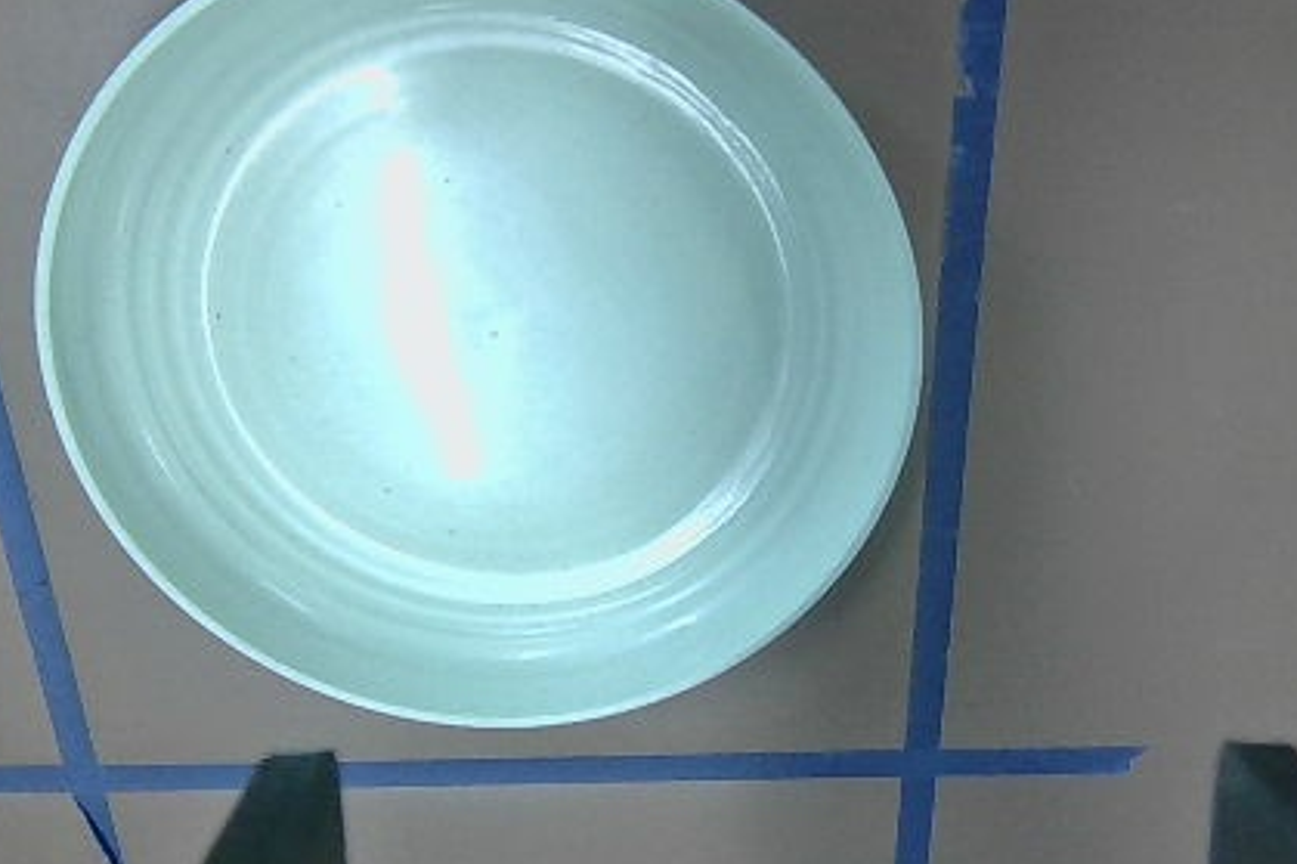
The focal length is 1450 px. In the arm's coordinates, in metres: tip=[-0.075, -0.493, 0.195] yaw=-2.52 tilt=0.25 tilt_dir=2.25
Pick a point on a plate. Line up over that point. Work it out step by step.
Plate: pixel (478, 305)
Spot straight below the gripper: (724, 233)
Error right in the image ~ -0.057 m
Error up in the image ~ -0.017 m
Image right, in the arm's axes = (cos(yaw), sin(yaw)) = (cos(-2.52), sin(-2.52)) = (-0.813, -0.582)
Image up, in the arm's axes = (-sin(yaw), cos(yaw)) = (0.582, -0.813)
Move = error right * image right + error up * image up = -0.057 * (-0.813, -0.582) + (-0.017) * (0.582, -0.813) = (0.036, 0.047) m
Target = tip + move = (-0.075, -0.493) + (0.036, 0.047) = (-0.039, -0.446) m
Distance to move = sqrt(0.036**2 + 0.047**2) = 0.059 m
Lined up before the move (within 0.02 m)? 0.059 >= 0.02, so no
